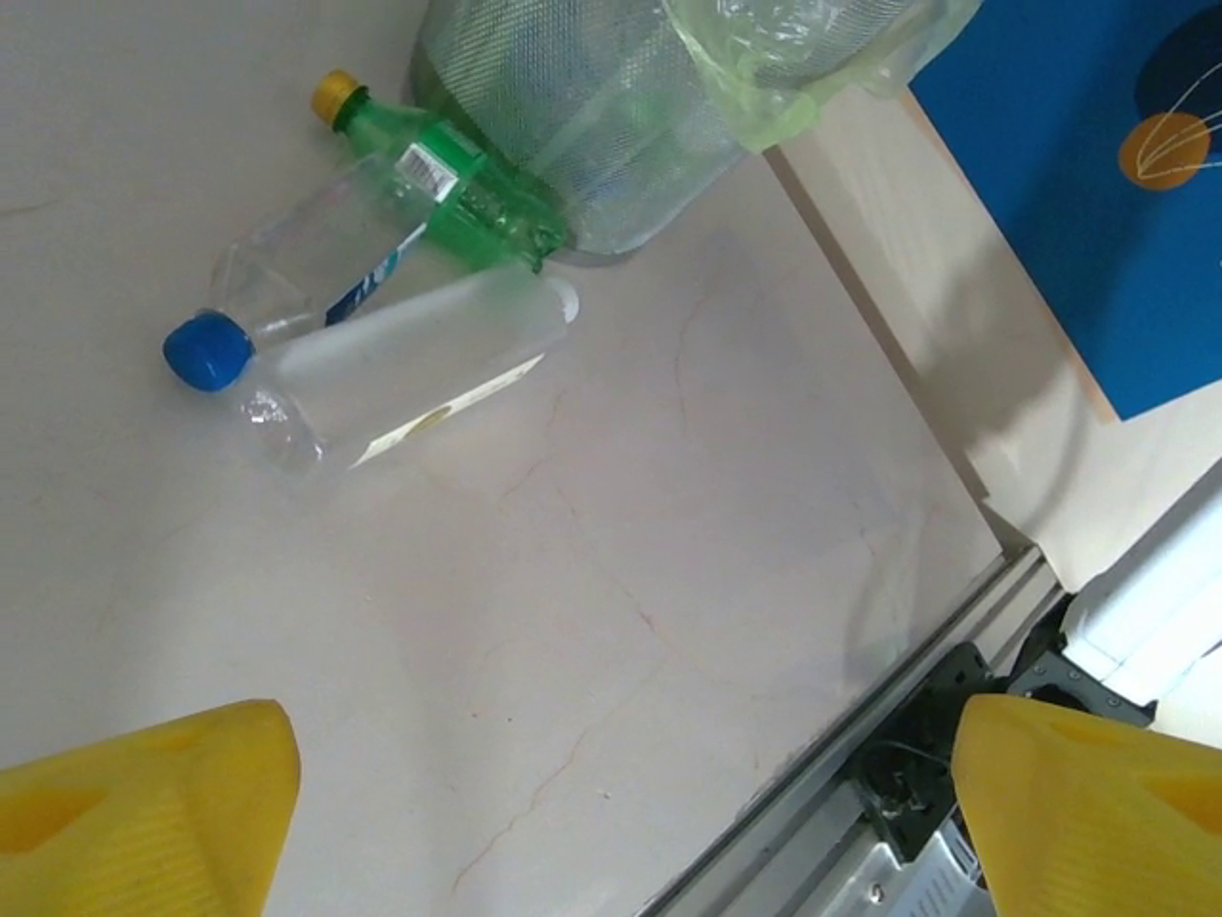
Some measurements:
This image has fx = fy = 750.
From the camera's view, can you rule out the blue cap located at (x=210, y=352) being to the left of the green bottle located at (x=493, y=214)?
No

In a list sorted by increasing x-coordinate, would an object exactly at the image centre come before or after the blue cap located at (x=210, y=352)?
After

